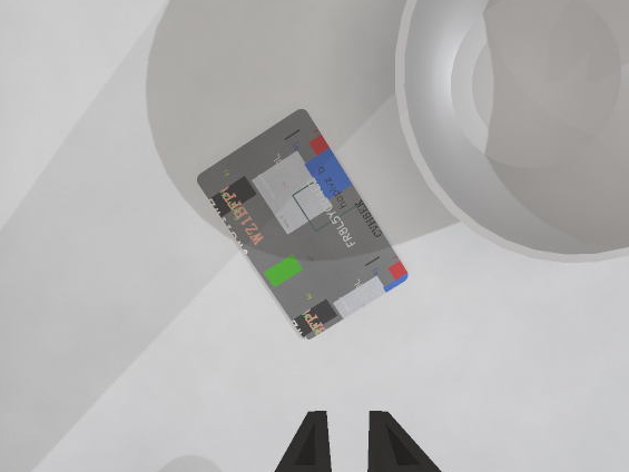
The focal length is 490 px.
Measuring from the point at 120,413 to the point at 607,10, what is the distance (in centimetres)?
26.4

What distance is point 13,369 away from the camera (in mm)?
217

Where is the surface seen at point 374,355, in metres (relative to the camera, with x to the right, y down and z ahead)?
(0.027, 0.053, 0.223)

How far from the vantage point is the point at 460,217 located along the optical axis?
167 mm

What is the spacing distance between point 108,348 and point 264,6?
15.9cm

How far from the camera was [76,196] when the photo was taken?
0.204 m

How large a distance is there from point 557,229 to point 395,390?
9.9cm

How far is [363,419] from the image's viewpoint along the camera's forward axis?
228 mm

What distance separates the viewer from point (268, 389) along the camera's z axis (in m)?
0.224

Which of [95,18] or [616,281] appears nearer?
[95,18]

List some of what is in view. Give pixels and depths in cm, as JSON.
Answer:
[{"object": "bowl", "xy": [540, 100], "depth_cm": 20.0}, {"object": "card", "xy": [303, 224], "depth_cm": 20.9}]

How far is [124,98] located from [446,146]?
0.130 metres

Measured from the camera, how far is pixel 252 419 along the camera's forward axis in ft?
0.742

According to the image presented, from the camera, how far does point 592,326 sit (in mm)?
224

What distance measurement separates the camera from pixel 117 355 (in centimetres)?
21.8

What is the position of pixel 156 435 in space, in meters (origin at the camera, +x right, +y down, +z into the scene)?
(-0.072, 0.091, 0.226)
